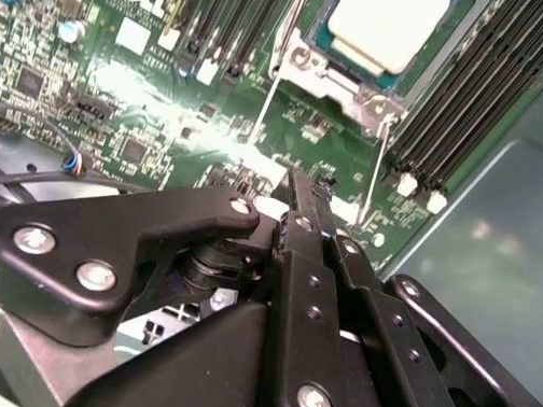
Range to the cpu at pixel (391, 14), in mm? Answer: The cpu at pixel (391, 14) lies at roughly 190 millimetres from the camera.
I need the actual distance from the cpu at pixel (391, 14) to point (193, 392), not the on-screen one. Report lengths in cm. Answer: The real-world distance between the cpu at pixel (391, 14) and point (193, 392) is approximately 18.2 centimetres.
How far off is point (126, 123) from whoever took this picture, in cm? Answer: Point (126, 123) sits 22.0 centimetres from the camera.
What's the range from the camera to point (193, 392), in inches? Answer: Point (193, 392) has a depth from the camera of 2.4 inches.
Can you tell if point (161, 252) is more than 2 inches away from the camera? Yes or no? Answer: Yes.
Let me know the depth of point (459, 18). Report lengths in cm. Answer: Along the camera's viewing axis, point (459, 18) is 19.8 centimetres out.
